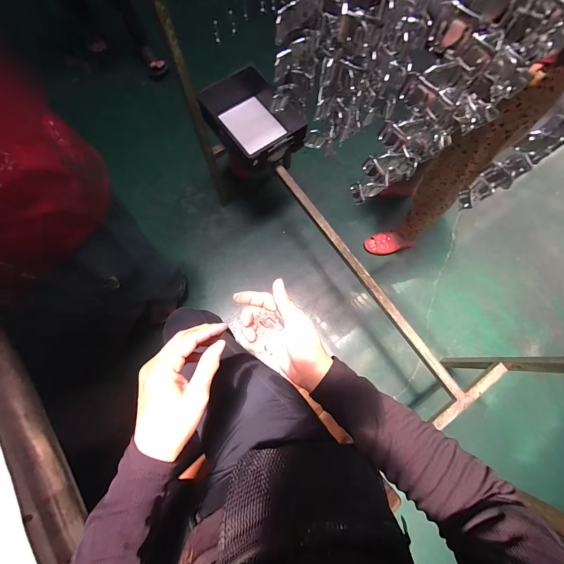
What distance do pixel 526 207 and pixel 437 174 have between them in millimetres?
855

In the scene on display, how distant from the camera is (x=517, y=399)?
3.677 feet

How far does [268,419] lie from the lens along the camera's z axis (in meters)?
0.41

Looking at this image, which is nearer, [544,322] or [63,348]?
[63,348]

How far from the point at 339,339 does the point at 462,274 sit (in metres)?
0.66

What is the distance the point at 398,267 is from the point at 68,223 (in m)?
1.21

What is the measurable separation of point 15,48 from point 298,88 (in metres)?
2.02

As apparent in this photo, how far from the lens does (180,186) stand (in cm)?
140.2

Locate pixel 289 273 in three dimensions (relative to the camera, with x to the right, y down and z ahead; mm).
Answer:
(35, -41, 1275)

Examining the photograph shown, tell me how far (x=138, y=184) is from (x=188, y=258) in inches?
17.57

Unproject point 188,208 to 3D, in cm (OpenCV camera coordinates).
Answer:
(-45.5, -35.6, 133.8)

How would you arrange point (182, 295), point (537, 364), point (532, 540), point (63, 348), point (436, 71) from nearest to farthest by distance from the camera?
point (532, 540) < point (436, 71) < point (63, 348) < point (537, 364) < point (182, 295)

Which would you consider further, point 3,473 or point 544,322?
point 544,322

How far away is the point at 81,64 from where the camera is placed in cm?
168.1

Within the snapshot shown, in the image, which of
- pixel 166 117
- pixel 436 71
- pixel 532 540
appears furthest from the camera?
pixel 166 117

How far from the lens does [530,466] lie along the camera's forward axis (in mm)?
1094

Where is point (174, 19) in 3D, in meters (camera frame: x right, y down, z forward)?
(-0.295, -0.719, 0.752)

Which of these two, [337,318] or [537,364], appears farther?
[337,318]

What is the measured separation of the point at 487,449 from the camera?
1.09m

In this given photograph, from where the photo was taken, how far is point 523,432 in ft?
3.62

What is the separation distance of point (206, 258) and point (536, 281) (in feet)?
5.03

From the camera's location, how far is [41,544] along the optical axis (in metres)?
0.34

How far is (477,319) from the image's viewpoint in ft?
3.94
